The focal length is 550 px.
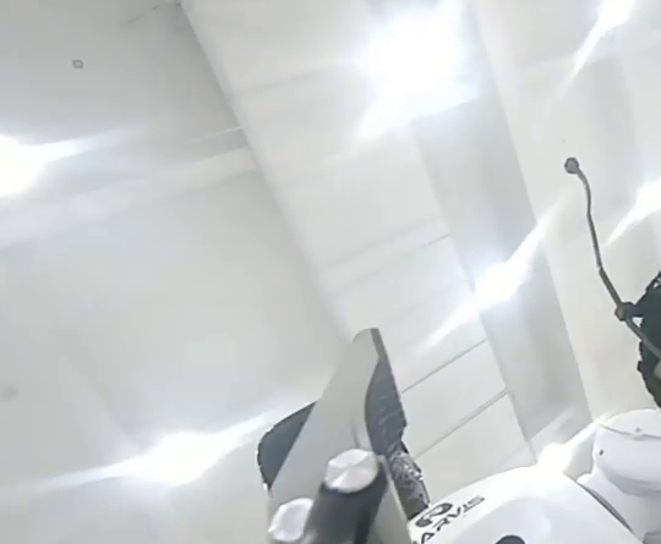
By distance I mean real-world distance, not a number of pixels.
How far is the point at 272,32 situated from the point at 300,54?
0.240 metres

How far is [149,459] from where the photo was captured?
497.6 centimetres

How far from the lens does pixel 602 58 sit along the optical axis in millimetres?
5132

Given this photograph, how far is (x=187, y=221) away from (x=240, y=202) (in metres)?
0.416

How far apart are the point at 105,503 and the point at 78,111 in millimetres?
2878

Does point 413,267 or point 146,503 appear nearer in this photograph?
point 146,503

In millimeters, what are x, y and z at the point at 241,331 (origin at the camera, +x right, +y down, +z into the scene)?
(-659, 545, 5316)

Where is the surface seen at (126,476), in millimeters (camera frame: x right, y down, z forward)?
(-1410, 1596, 4947)

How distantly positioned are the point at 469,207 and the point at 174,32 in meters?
2.715

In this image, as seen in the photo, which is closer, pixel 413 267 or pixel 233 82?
pixel 233 82

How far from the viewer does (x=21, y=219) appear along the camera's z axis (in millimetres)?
4898

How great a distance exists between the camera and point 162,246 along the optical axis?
203.60 inches

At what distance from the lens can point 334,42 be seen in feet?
17.051

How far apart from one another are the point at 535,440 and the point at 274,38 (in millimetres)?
4532

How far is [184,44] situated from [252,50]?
0.464 m

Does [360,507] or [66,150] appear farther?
[66,150]

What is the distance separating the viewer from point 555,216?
17.193 feet

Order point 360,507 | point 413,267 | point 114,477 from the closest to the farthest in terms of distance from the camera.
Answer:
point 360,507 → point 114,477 → point 413,267

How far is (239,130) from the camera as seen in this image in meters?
5.198

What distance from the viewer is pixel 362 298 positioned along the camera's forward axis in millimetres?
5646

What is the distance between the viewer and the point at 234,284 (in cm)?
528.1

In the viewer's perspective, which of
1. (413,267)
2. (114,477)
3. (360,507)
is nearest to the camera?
(360,507)

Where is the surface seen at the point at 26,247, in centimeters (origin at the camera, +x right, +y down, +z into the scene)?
(-190.9, -12.0, 493.9)
